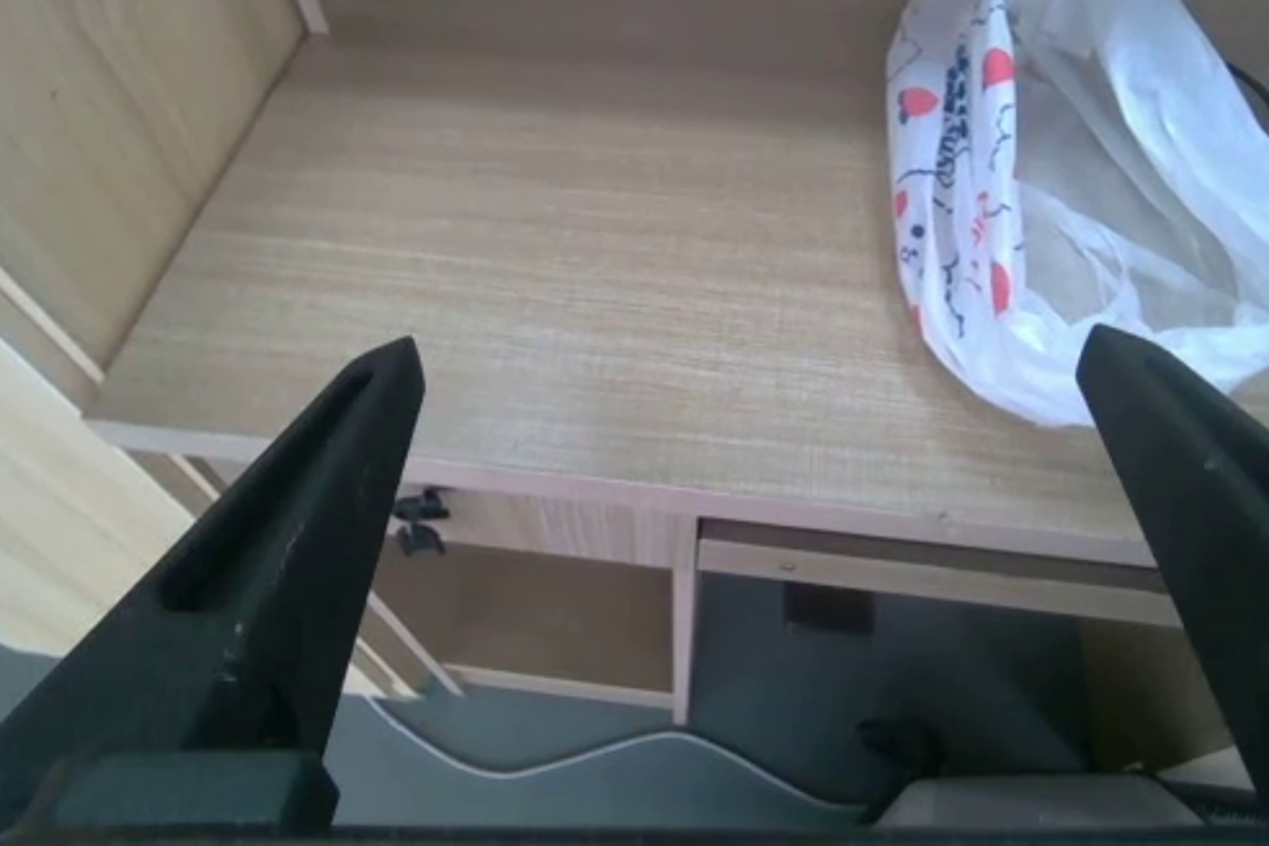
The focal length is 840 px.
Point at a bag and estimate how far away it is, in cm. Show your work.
Pixel: (1056, 202)
Endpoints: (897, 255), (1242, 93)
Apparent span = √((1242 - 897)² + (255 - 93)²) = 381 px
Actual span ≈ 20.5 cm
Depth = focal length · actual span / apparent span = 840 · 20.5 / 381 = 45.2 cm
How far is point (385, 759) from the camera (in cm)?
98.8
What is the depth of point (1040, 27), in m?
0.537
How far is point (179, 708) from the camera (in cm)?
7.0
